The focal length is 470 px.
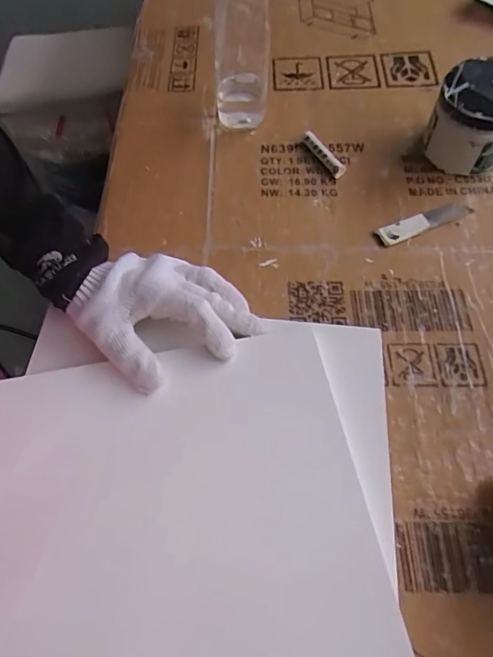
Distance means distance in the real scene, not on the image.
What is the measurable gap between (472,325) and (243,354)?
0.200 meters

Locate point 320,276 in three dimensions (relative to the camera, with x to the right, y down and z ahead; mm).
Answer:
(67, -48, 428)

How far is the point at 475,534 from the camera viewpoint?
34.1 centimetres

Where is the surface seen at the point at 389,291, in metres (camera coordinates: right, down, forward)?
(0.128, -0.035, 0.425)

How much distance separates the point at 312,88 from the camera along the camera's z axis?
0.528 meters

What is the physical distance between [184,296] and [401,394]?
0.191m

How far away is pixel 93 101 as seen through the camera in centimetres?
83.7

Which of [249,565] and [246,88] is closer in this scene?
[249,565]

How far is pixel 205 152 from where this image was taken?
48.7cm

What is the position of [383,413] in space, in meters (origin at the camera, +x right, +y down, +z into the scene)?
(0.106, 0.065, 0.374)

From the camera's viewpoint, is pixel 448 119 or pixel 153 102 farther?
pixel 153 102

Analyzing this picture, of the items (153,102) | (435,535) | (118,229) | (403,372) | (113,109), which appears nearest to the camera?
(435,535)

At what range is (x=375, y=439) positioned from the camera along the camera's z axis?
365mm

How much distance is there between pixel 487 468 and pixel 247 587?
20.2cm

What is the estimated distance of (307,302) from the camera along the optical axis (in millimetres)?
421

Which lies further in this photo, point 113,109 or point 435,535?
point 113,109

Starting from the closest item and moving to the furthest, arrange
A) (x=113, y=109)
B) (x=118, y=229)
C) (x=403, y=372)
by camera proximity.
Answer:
(x=403, y=372), (x=118, y=229), (x=113, y=109)

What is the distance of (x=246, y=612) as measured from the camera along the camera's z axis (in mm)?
367

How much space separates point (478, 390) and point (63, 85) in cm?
88.8

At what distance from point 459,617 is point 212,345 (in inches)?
9.51

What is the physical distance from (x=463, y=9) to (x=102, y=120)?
61.0cm

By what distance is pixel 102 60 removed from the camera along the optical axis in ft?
2.764

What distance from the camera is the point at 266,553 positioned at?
1.218 ft
